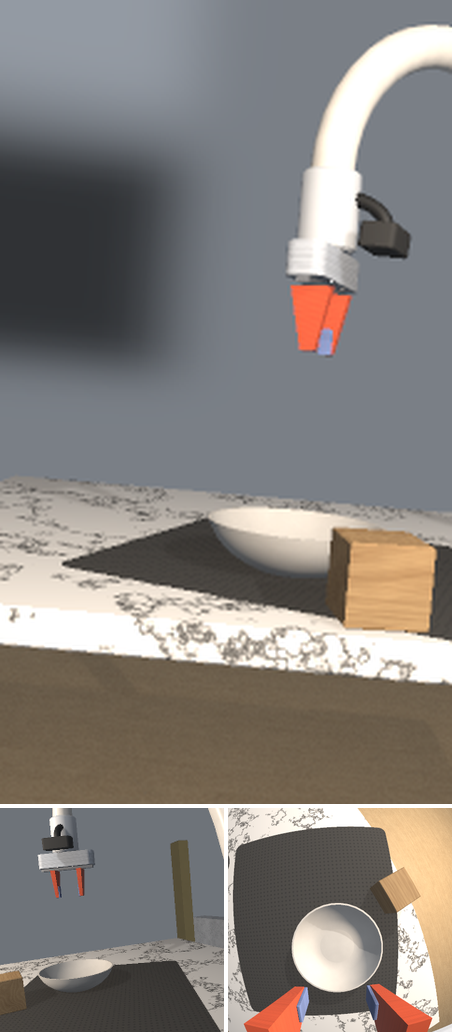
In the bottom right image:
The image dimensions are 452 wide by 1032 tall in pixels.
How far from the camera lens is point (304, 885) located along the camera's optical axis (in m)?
0.29

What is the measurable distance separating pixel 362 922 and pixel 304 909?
0.12 meters

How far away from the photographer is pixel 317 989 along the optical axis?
0.30m

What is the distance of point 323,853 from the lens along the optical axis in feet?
0.97

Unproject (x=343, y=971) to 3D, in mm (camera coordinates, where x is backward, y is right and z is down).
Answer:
(-290, 8, 109)

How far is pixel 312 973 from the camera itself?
0.27 m

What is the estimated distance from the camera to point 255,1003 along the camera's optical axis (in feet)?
0.95

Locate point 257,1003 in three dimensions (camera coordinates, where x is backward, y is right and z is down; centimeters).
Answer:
(-29.1, -21.5, 21.7)

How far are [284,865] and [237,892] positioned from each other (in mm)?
136

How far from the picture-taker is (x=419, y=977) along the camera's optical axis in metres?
0.31

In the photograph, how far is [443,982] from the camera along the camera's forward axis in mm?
1223

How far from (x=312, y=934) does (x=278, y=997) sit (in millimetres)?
184

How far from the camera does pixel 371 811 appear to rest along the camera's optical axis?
116.8cm

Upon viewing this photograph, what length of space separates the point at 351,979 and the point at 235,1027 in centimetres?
42.7

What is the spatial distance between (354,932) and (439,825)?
191.1 centimetres

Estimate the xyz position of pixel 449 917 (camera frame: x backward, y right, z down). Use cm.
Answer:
(-121.5, 113.7, -4.9)

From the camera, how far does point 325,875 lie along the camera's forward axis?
0.30m

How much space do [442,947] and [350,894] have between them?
1415mm
